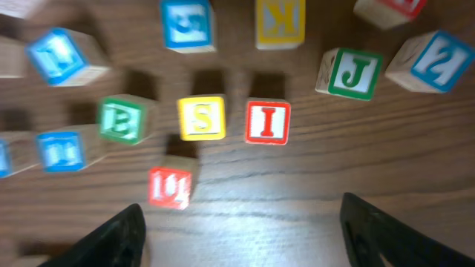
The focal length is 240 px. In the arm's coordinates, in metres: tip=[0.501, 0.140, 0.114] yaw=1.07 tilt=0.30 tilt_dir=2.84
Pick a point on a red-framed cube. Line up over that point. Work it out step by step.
Red-framed cube: at (268, 118)
Where the gripper would land: (243, 155)
Offset right in the image ≈ 0.018 m
Offset up in the image ≈ 0.035 m
Image right, in the arm's axes = (cos(yaw), sin(yaw)) = (cos(1.07), sin(1.07)) = (0.480, 0.877)
Image up, in the arm's axes = (-sin(yaw), cos(yaw)) = (-0.877, 0.480)
Move = offset right · image right + offset up · image up = 0.018 · (0.480, 0.877) + 0.035 · (-0.877, 0.480) = (-0.022, 0.033) m
Goal = tip + move = (0.501, 0.140) + (-0.022, 0.033) = (0.479, 0.173) m
Length of the move = √((-0.022)² + 0.033²) = 0.040 m
Lined up already (within 0.02 m)? 0.040 ≥ 0.02, so no
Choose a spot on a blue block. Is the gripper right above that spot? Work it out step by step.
Blue block: at (60, 144)
Where the gripper would land: (243, 155)
Offset right in the image ≈ -0.135 m
Offset up in the image ≈ 0.014 m
Image right, in the arm's axes = (cos(yaw), sin(yaw)) = (cos(1.07), sin(1.07)) = (0.480, 0.877)
Image up, in the arm's axes = (-sin(yaw), cos(yaw)) = (-0.877, 0.480)
Move = offset right · image right + offset up · image up = -0.135 · (0.480, 0.877) + 0.014 · (-0.877, 0.480) = (-0.077, -0.112) m
Goal = tip + move = (0.501, 0.140) + (-0.077, -0.112) = (0.424, 0.028) m
Length of the move = √((-0.077)² + (-0.112)²) = 0.136 m
Lined up (within 0.02 m)? 0.136 ≥ 0.02, so no
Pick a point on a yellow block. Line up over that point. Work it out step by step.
Yellow block: at (202, 110)
Where the gripper would land: (243, 155)
Offset right in the image ≈ -0.028 m
Offset up in the image ≈ 0.039 m
Image right, in the arm's axes = (cos(yaw), sin(yaw)) = (cos(1.07), sin(1.07)) = (0.480, 0.877)
Image up, in the arm's axes = (-sin(yaw), cos(yaw)) = (-0.877, 0.480)
Move = offset right · image right + offset up · image up = -0.028 · (0.480, 0.877) + 0.039 · (-0.877, 0.480) = (-0.048, -0.006) m
Goal = tip + move = (0.501, 0.140) + (-0.048, -0.006) = (0.453, 0.134) m
Length of the move = √((-0.048)² + (-0.006)²) = 0.048 m
Lined up already (within 0.02 m)? 0.048 ≥ 0.02, so no
